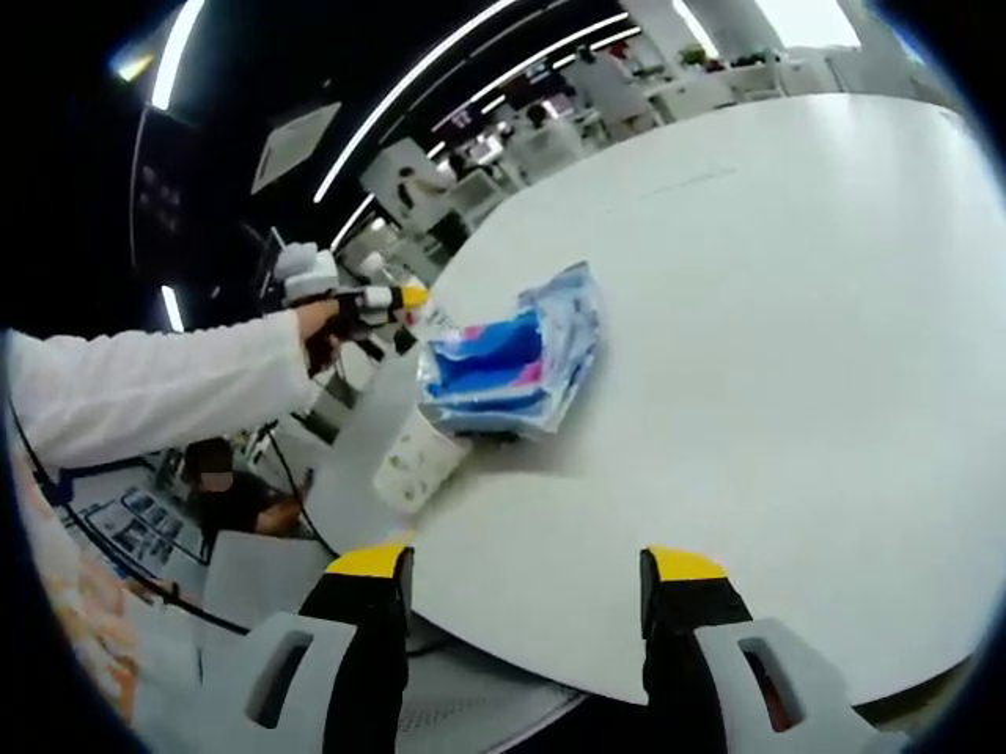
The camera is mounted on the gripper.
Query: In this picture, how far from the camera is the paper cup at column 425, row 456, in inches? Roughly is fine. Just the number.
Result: 10
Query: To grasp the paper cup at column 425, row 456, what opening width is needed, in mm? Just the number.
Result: 53
